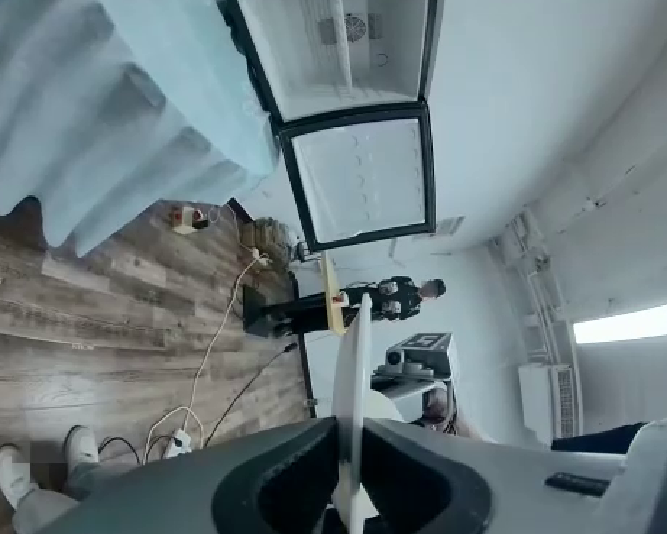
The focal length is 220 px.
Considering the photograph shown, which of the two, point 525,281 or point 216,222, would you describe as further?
point 525,281

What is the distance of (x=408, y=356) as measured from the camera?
0.913 ft

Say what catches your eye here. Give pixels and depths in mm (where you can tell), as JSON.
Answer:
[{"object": "pale blue cloth", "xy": [135, 91]}, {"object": "fridge", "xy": [358, 122], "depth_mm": 580}]

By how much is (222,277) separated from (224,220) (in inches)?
17.84

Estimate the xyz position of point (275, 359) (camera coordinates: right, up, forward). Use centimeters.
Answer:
(-52.6, -80.8, 179.5)

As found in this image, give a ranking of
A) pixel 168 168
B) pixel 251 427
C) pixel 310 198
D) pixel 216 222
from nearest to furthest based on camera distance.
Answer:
pixel 168 168 → pixel 310 198 → pixel 251 427 → pixel 216 222

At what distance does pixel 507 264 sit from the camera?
8.042 feet

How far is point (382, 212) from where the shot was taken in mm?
681

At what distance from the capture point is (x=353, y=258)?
2720 mm

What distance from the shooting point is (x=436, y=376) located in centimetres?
23.6

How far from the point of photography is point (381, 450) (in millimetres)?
70

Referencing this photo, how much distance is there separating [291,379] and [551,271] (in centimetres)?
307.0

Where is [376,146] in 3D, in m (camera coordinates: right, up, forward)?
(0.121, 0.356, 0.607)

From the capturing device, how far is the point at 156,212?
3.071ft

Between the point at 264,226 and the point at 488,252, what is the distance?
9.585ft

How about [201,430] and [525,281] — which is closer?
[201,430]

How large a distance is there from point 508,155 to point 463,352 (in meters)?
2.16

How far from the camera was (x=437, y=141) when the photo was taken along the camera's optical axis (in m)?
1.24
